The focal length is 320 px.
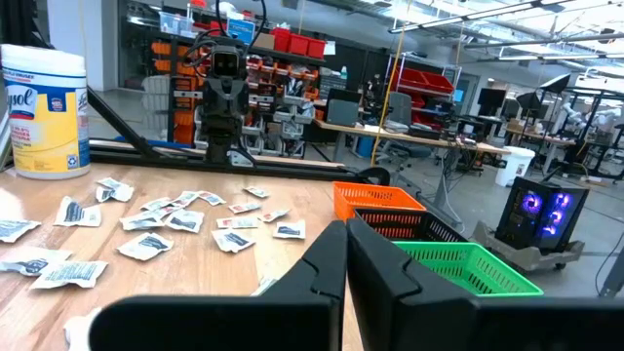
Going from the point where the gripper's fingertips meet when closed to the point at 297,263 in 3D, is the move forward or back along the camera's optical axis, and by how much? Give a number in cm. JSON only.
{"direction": "back", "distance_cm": 3.7}

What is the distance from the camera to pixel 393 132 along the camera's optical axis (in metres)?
2.50

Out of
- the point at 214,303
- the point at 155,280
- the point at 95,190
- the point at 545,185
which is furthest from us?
the point at 545,185

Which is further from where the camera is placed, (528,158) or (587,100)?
(587,100)

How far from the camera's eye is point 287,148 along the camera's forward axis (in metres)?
2.40

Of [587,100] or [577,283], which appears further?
[587,100]

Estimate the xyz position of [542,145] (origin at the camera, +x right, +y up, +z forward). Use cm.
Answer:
(340.4, 47.9, 463.0)

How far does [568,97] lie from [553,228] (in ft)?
12.55

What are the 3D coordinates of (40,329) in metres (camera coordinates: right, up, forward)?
(-0.231, -0.128, 0.266)

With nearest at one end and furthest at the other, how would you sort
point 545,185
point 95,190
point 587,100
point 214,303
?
point 214,303 → point 95,190 → point 545,185 → point 587,100

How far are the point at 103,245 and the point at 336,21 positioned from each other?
5.33m

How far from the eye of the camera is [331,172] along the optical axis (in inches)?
33.06

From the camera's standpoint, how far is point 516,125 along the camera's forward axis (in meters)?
4.69

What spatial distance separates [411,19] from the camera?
495.7 cm

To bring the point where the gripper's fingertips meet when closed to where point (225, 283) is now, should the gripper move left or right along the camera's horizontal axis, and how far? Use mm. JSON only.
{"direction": "left", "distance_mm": 112}

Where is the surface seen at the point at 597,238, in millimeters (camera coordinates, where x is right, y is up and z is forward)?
(2635, -557, 2895)

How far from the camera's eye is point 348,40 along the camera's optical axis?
16.133ft

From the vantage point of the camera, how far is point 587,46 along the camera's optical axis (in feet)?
15.89

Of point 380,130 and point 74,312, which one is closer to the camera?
point 74,312

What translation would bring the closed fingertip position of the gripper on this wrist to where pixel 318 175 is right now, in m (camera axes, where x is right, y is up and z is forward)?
(0.004, 0.026, 0.695)

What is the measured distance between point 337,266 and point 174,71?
110.38 inches

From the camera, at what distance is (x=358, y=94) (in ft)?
7.83

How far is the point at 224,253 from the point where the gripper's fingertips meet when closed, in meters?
0.35

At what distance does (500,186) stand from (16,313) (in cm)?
479.6

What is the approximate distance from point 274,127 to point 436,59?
13.150 ft

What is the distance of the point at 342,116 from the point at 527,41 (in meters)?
4.22

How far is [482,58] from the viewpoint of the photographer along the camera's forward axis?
505.9 cm
